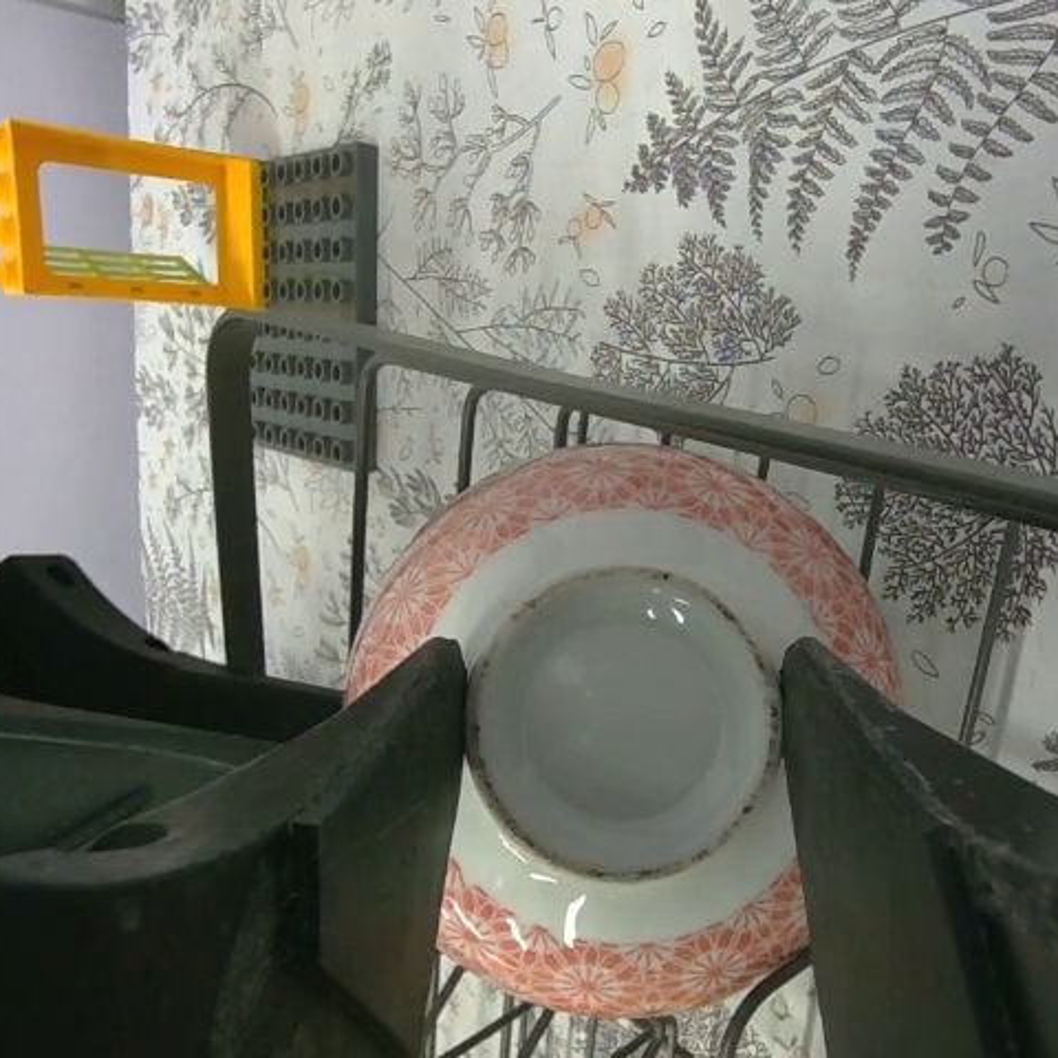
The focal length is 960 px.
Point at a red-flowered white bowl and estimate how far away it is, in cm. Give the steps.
Location: (618, 937)
Endpoints: (508, 990), (702, 460)
Span in pixels = √((702 − 508)² + (990 − 460)²) = 564 px
True span ≈ 9.5 cm
Distance from the camera = focal length × true span ÷ span in pixels = 960 × 9.5 ÷ 564 = 16.2 cm
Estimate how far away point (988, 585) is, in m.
0.21
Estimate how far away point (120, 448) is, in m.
0.64
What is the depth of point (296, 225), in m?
0.40
